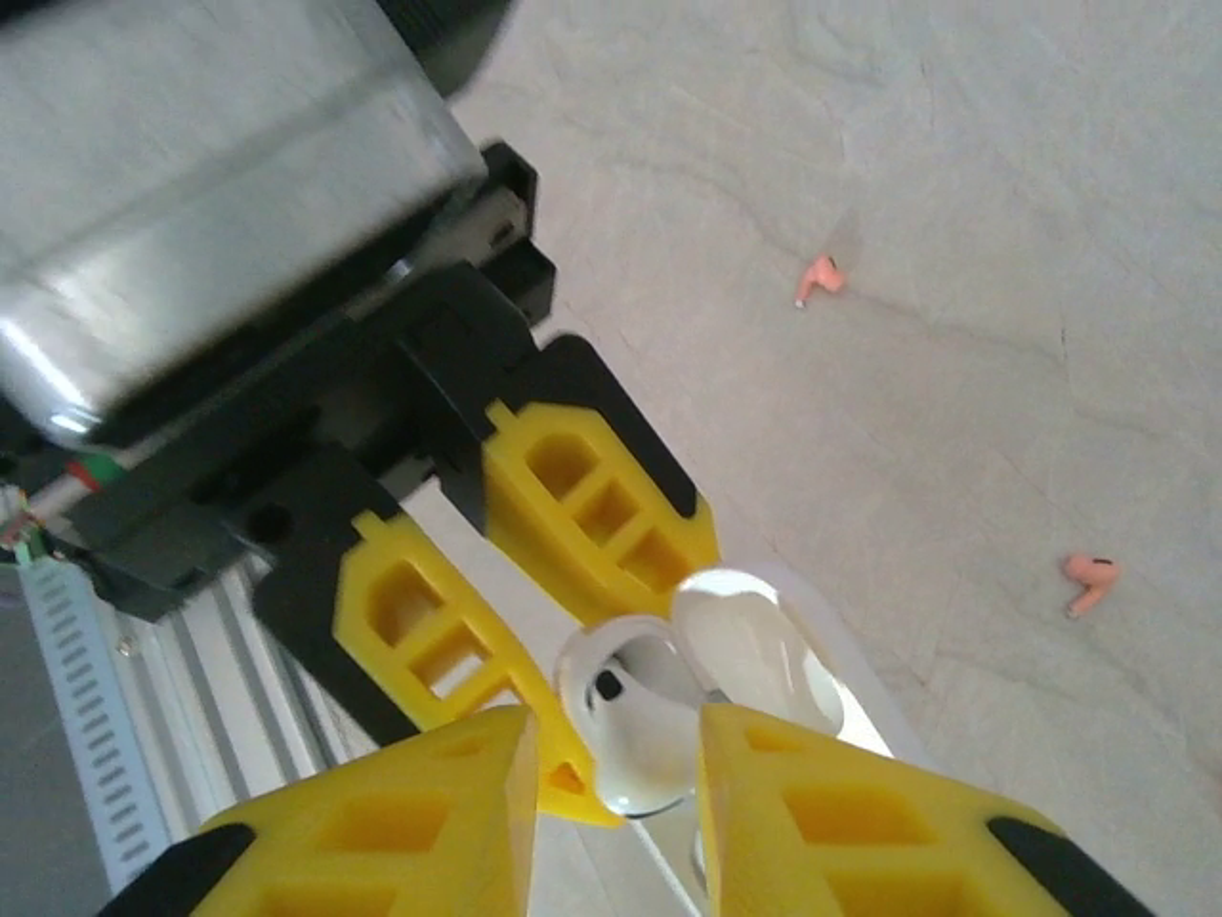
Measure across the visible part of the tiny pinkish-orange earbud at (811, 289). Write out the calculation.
Actual span ≈ 3.0 cm
Edge pixels: (796, 306), (835, 266)
Apparent span = sqrt((835 - 796)^2 + (306 - 266)^2) = 56 px
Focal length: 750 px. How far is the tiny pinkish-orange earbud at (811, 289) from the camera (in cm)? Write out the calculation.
Distance from the camera = focal length * actual span / apparent span = 750 * 3.0 / 56 = 40.2 cm
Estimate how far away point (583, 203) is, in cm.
46.9
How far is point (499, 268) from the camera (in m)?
0.15
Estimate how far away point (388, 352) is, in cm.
11.5
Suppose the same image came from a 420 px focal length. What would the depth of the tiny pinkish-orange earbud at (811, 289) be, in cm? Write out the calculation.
Distance from the camera = focal length * actual span / apparent span = 420 * 3.0 / 56 = 22.5 cm
